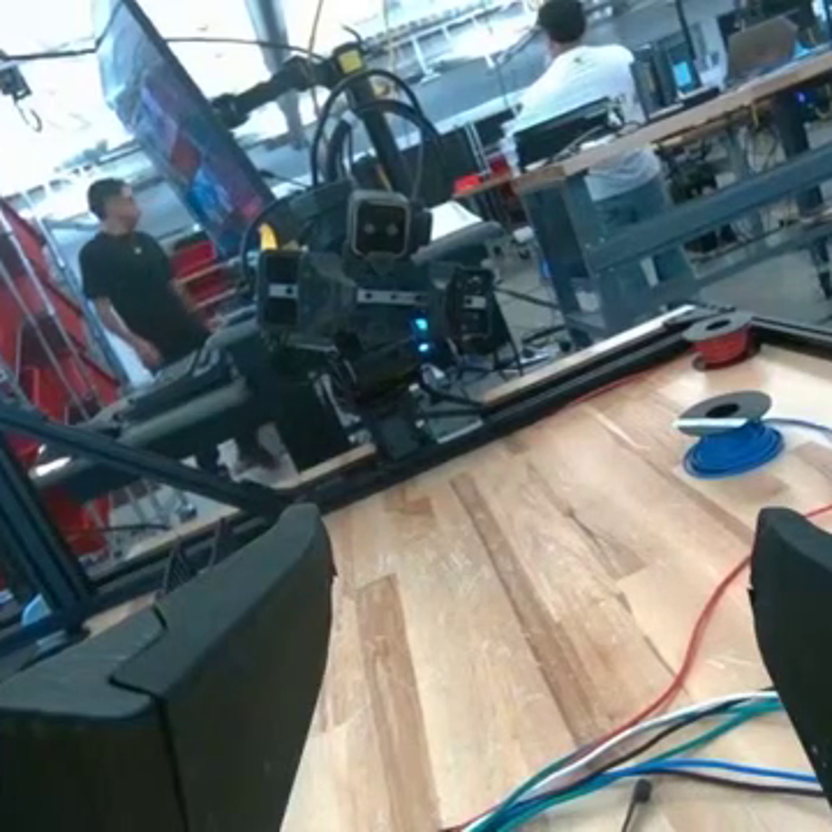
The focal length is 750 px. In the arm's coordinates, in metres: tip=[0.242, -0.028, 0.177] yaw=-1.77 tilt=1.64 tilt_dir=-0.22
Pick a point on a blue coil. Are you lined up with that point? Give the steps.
Blue coil: pixel (726, 454)
Where the gripper would land if lowered straight down: below the picture
Offset right in the picture ≈ 0.107 m
Offset up in the picture ≈ 0.385 m
Picture right, in the arm's axes = (cos(yaw), sin(yaw)) = (cos(-1.77), sin(-1.77)) = (-0.198, -0.980)
Picture up, in the arm's axes = (-sin(yaw), cos(yaw)) = (0.980, -0.198)
Move = offset right × picture right + offset up × picture up = 0.107 × (-0.198, -0.980) + 0.385 × (0.980, -0.198) = (0.356, -0.181) m
New position = tip + move = (0.242, -0.028) + (0.356, -0.181) = (0.598, -0.209) m
Distance to move = √(0.356² + (-0.181)²) = 0.399 m
Lined up (within 0.02 m)? 0.399 ≥ 0.02, so no
